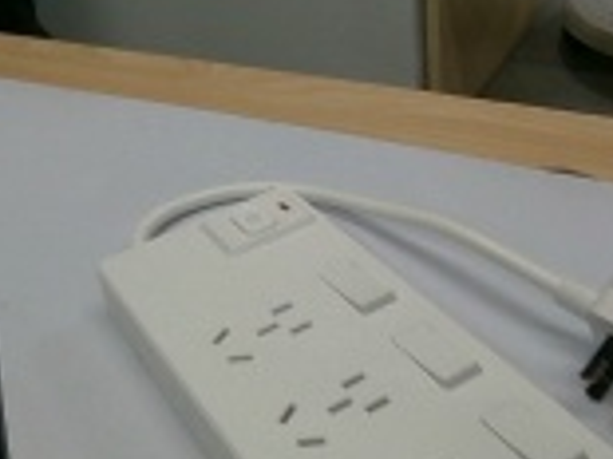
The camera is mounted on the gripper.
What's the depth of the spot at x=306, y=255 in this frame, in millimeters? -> 317 millimeters
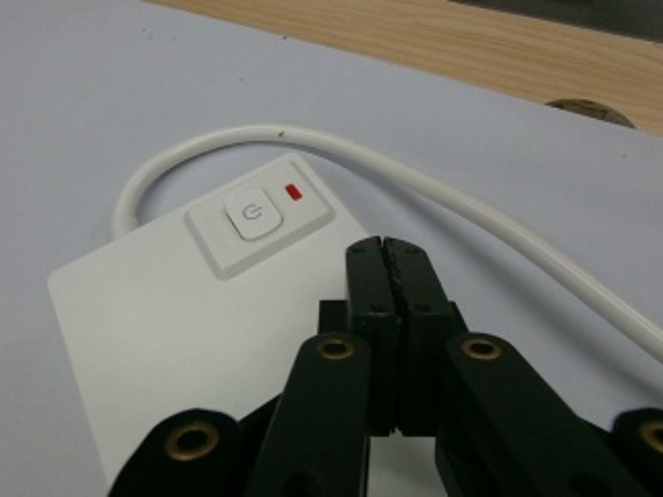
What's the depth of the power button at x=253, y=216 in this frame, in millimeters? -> 132 millimeters
